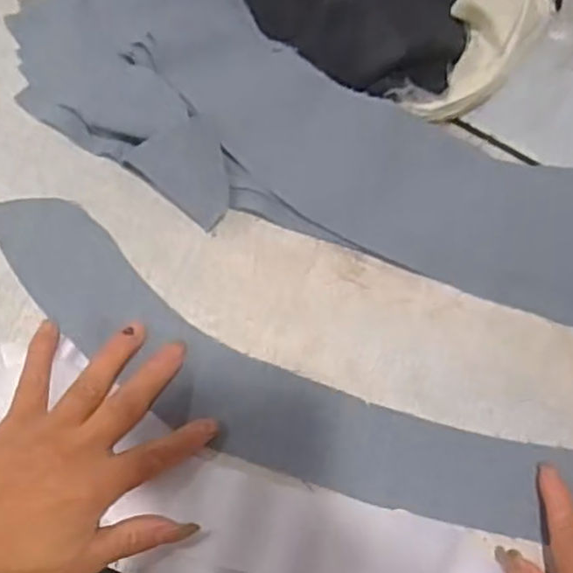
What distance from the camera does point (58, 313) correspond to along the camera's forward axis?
1.242 feet

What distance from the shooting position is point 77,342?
37.3 centimetres

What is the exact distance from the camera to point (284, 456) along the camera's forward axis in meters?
0.384

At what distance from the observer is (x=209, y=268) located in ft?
1.354

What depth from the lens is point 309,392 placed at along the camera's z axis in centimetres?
39.4

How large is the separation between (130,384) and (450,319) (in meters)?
0.201

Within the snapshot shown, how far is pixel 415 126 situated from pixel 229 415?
0.669ft

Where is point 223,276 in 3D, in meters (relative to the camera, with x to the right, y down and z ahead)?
(-0.038, -0.003, 0.413)

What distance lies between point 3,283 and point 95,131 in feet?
0.335

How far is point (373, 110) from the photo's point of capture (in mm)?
446

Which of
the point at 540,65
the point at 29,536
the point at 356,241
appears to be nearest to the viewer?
the point at 29,536

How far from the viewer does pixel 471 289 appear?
44.9cm

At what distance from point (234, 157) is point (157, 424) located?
6.26 inches

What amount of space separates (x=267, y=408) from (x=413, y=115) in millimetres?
195

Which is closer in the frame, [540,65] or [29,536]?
[29,536]

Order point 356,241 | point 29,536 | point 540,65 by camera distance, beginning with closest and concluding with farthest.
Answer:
point 29,536 < point 356,241 < point 540,65

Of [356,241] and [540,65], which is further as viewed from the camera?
[540,65]

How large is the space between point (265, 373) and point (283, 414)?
0.025 meters

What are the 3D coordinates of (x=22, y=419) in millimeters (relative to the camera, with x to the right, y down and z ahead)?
(-135, 68, 337)

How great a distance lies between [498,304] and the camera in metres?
0.449

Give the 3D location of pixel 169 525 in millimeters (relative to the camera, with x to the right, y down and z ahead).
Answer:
(-61, 124, 337)

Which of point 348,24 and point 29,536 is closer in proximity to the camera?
point 29,536

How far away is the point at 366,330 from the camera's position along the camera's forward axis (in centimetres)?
42.1
